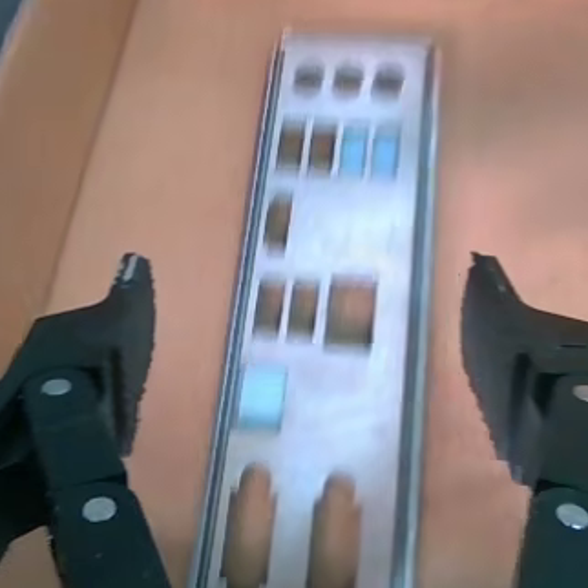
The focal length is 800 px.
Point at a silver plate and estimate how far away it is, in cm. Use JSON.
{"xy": [320, 419], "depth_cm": 23.2}
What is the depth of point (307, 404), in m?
0.235
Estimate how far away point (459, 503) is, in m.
0.221
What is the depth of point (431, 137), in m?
0.267
